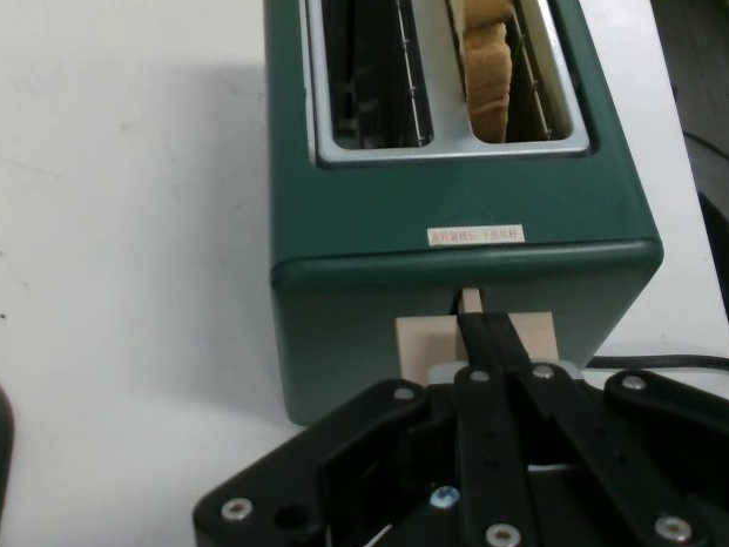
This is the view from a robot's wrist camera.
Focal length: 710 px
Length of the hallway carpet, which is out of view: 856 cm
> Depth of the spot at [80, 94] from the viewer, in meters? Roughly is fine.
~0.45 m.
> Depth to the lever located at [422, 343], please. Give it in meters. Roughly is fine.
~0.21 m.
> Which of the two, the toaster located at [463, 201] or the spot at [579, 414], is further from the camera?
The toaster located at [463, 201].
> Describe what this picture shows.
A black robotic gripper reaches toward the front of a green toaster that has bread in one slot and sits on a white surface.
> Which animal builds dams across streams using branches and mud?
The beaver builds dams from branches and mud.
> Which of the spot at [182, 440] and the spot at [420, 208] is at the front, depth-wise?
The spot at [420, 208].
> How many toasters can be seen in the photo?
There is one toaster.
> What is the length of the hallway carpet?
The hallway carpet is 856 cm long.
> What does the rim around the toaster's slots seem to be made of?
Shiny silver metal
